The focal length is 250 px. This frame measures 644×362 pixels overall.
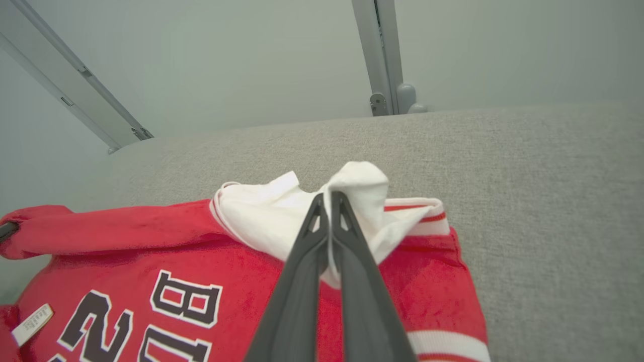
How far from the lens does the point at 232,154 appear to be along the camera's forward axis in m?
0.329

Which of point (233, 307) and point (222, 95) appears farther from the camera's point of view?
point (222, 95)

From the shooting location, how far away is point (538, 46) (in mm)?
410

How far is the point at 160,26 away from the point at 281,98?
0.350 meters

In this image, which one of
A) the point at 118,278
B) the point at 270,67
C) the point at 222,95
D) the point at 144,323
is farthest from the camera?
the point at 222,95

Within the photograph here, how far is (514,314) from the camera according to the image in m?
0.118

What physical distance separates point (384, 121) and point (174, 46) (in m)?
0.652

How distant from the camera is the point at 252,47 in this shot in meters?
0.577

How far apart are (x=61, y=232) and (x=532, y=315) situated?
0.355 m

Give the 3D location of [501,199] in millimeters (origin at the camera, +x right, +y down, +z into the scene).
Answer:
(121, 13, 163)

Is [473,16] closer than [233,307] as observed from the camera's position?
No

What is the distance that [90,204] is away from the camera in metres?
0.365

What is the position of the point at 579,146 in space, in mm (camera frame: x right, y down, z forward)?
(192, -26, 176)

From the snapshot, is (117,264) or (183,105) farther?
(183,105)

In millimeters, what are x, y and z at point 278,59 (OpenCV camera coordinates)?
(-97, -284, 579)

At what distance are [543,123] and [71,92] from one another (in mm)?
1314

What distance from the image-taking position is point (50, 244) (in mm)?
214

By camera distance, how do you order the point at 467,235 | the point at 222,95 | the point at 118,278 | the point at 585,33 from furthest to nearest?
1. the point at 222,95
2. the point at 585,33
3. the point at 118,278
4. the point at 467,235

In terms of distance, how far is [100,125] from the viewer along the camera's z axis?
97.9 centimetres

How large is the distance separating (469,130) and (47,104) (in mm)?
1211

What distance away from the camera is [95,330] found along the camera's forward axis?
185 millimetres

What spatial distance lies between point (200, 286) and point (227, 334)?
0.044 m

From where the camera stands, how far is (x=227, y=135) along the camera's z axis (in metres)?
0.389
